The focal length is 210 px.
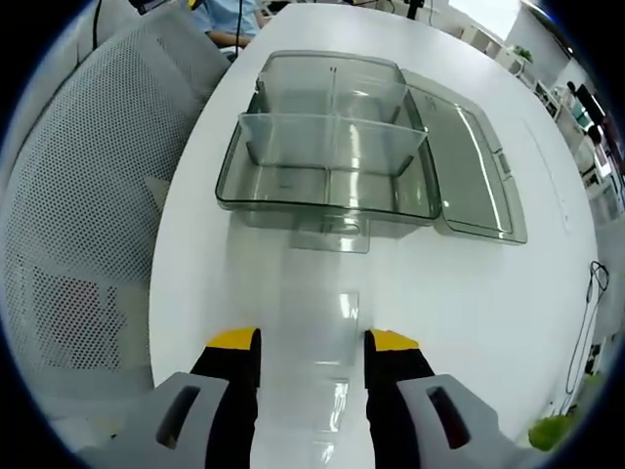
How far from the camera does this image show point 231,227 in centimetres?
13.6

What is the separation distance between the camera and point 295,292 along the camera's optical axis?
0.413 ft

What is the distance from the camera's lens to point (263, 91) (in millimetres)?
123

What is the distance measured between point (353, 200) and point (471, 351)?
15.7cm

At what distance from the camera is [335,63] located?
0.14 meters

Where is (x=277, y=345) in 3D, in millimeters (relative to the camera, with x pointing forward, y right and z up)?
(117, -22, -67)

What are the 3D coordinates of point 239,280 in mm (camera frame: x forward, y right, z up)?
(127, -48, -27)

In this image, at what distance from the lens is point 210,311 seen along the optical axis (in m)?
0.12

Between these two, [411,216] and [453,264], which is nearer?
[411,216]

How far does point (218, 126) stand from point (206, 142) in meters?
0.02

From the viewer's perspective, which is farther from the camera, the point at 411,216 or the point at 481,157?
the point at 481,157

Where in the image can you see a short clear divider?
[344,306]

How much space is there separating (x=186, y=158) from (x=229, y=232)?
9.0 cm

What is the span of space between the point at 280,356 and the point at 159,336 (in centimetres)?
9.8

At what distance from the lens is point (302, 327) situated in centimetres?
12.1

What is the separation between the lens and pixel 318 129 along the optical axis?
0.11 metres

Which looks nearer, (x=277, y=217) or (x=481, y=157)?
(x=277, y=217)

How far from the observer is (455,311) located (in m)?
0.12
